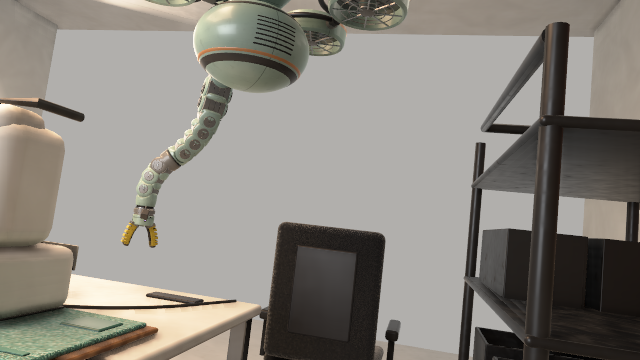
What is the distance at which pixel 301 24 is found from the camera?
1.481 m

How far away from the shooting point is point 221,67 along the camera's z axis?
1232 millimetres

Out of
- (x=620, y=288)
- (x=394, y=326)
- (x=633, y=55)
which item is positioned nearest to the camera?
(x=620, y=288)

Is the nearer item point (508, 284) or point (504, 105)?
point (508, 284)

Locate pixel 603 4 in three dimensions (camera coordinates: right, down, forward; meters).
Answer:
(1.875, -1.160, 2.959)

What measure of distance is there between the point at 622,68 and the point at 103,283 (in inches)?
121.03

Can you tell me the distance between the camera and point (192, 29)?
13.623 feet

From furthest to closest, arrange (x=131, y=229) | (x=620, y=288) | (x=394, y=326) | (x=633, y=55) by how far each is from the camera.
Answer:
(x=633, y=55) → (x=394, y=326) → (x=131, y=229) → (x=620, y=288)

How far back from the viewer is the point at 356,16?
1.350 meters

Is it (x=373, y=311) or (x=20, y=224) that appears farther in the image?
(x=373, y=311)

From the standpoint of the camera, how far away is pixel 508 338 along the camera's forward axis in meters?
1.405

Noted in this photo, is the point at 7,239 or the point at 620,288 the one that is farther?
the point at 620,288

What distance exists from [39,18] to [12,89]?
2.454 ft

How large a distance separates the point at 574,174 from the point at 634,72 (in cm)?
206.4

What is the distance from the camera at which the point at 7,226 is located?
88.4 centimetres

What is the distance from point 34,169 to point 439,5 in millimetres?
2972

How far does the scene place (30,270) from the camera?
37.09 inches

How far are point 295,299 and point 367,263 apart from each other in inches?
11.93

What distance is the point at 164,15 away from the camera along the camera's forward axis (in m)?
3.916

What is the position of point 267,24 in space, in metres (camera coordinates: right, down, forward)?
(-0.138, -0.408, 1.173)

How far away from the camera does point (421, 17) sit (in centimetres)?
342.1

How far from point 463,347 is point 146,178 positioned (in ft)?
3.947

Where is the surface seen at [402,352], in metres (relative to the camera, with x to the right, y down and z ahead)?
(0.721, 1.508, 3.913)
